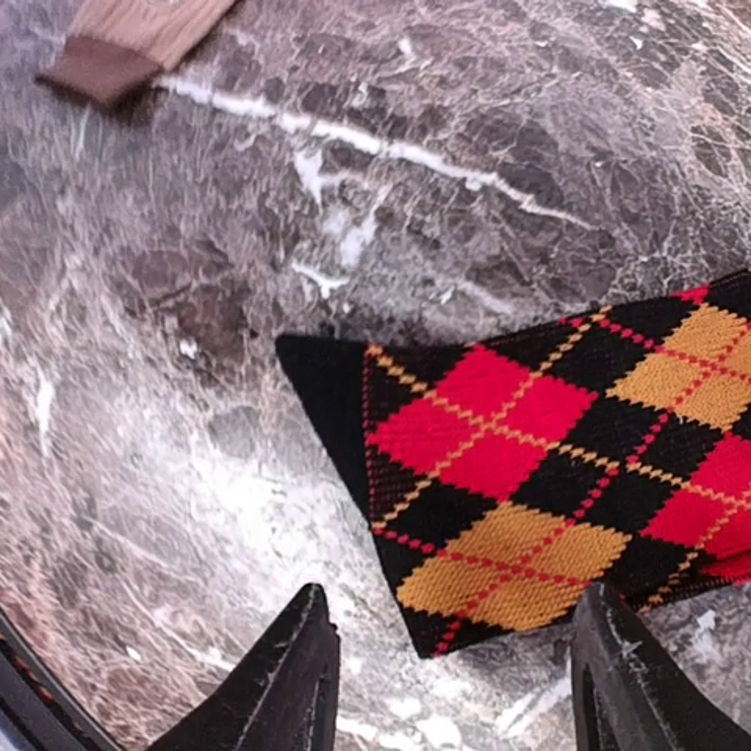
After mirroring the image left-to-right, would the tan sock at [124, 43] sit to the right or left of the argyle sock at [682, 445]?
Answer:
right
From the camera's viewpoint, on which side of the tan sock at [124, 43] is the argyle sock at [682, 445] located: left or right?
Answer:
right
